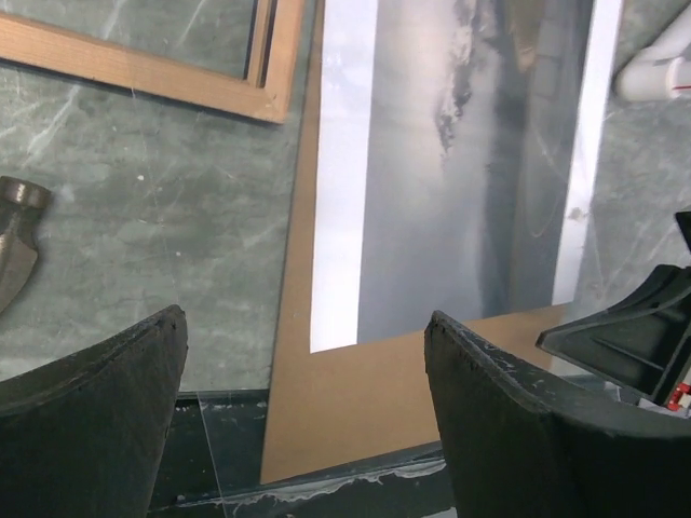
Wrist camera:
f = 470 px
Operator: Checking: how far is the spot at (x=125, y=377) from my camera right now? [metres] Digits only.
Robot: 0.100
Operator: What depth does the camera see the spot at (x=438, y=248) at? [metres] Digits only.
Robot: 0.351
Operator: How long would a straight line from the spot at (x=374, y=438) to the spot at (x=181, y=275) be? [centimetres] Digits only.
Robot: 19.7
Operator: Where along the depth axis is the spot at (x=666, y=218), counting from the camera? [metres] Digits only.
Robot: 0.554
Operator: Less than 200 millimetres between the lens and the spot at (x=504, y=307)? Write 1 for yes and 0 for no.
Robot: 0
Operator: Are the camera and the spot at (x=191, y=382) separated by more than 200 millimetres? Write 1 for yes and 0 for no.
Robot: 1
